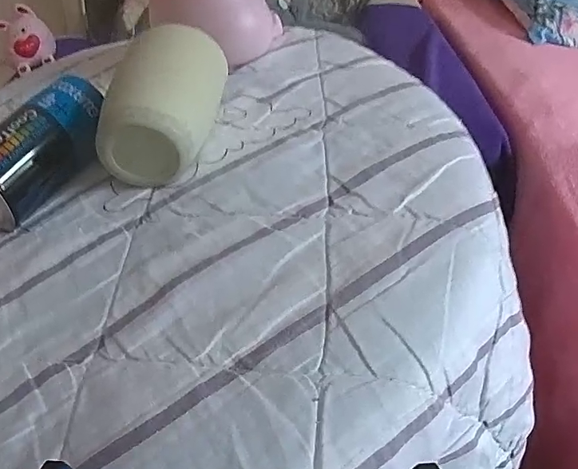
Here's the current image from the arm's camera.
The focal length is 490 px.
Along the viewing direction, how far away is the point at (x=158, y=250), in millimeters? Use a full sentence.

From the lens, the point at (x=158, y=250) is about 257 millimeters away.

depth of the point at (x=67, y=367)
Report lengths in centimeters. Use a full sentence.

From the lens, the point at (x=67, y=367) is about 20.7 centimeters away.

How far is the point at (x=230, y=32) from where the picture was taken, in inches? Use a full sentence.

Measured from the camera, the point at (x=230, y=32) is 15.7 inches away.

